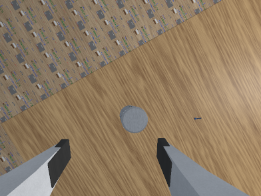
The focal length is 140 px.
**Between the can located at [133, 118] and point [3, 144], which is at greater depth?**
Point [3, 144] is further.

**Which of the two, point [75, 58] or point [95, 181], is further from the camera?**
I think point [75, 58].

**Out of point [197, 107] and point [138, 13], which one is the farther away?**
Point [138, 13] sits farther back.

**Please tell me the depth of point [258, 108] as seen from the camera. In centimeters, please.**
It's about 51.0 cm away.

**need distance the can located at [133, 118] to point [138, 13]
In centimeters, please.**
It comes to 108.7 cm.

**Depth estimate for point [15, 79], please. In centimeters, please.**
About 101.2 cm.

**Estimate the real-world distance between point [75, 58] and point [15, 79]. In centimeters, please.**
They're about 48.5 cm apart.

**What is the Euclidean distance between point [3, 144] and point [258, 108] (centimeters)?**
About 155.5 cm.

